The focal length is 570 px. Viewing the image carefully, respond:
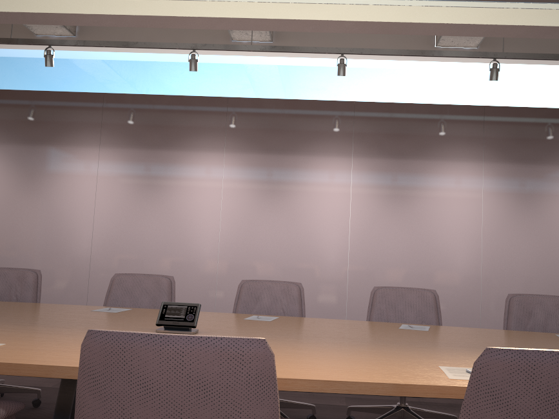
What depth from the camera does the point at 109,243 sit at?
276 inches

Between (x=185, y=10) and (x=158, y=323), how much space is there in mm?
1607

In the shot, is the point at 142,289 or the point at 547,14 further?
the point at 142,289

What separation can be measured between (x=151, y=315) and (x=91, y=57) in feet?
17.0

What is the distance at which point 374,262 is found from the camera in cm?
674

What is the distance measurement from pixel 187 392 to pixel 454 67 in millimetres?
6680

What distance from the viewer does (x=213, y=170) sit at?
22.9ft

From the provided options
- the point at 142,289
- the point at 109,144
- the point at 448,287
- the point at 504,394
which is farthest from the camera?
the point at 109,144

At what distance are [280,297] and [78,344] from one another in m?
2.00

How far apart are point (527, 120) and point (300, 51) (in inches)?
118

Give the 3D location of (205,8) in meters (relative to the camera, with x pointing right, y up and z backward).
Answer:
(-0.38, 1.04, -2.95)

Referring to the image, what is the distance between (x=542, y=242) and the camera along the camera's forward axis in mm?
6606

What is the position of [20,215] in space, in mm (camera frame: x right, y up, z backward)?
(-3172, -74, -7122)

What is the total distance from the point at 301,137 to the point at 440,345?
14.7 ft

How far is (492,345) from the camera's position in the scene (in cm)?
282

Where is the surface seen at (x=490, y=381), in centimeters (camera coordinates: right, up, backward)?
(53, -43, -142)

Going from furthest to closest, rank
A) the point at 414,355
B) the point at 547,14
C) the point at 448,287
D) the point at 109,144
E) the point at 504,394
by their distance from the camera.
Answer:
the point at 109,144 → the point at 448,287 → the point at 547,14 → the point at 414,355 → the point at 504,394

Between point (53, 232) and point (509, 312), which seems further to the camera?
point (53, 232)

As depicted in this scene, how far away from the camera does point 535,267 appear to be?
659 centimetres

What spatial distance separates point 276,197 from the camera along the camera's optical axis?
22.6ft

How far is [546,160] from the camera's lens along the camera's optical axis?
6676 millimetres

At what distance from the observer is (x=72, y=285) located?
700 centimetres
